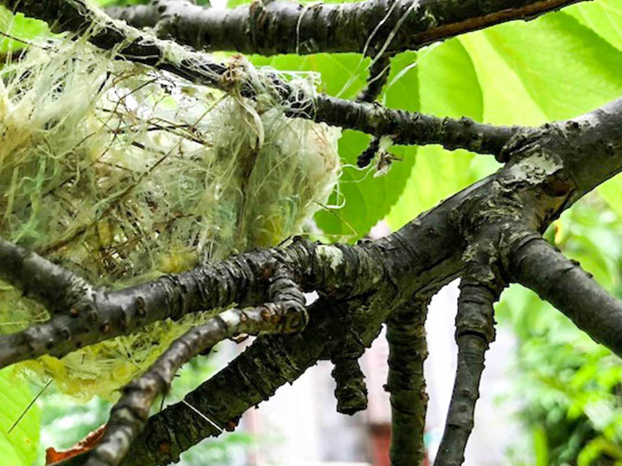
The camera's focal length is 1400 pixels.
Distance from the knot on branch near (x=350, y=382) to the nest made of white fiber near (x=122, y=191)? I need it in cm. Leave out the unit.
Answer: 7.4
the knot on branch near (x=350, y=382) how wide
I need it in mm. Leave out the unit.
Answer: 7
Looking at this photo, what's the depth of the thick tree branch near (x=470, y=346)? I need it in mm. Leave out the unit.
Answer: 306
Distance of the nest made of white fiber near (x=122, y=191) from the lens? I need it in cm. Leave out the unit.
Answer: 35.7
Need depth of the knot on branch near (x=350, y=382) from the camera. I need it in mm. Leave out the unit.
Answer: 337
